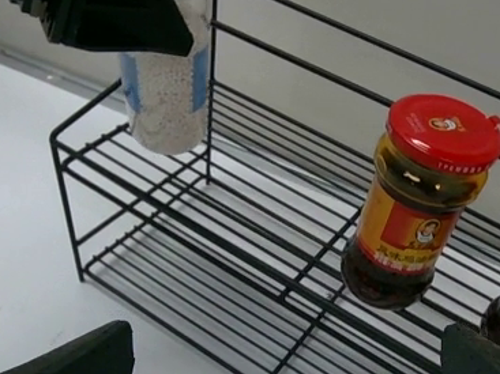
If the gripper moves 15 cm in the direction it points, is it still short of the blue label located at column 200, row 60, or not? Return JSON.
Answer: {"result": true}
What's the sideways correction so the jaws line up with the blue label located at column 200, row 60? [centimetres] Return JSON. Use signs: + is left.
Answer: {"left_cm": 6.4}
